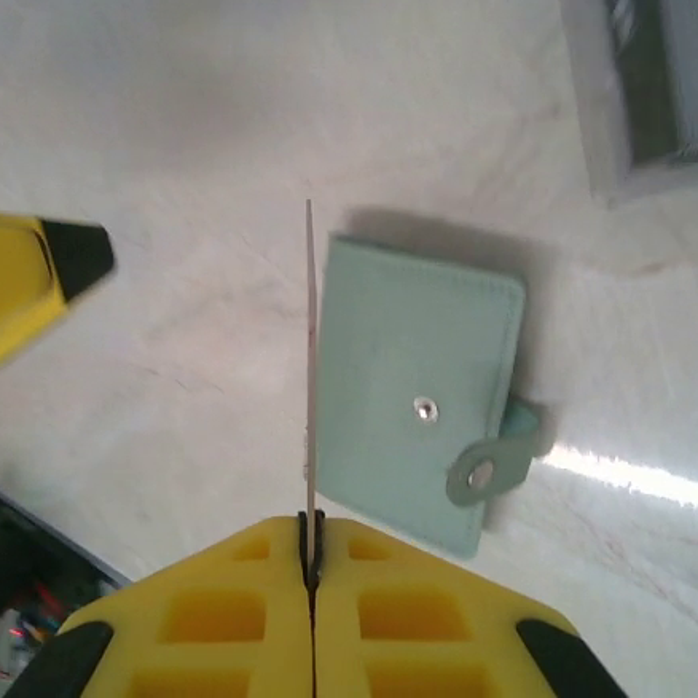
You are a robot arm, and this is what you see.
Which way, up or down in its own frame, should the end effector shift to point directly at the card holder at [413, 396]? down
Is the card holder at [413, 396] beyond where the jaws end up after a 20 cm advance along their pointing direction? nope
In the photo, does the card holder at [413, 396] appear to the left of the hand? nope
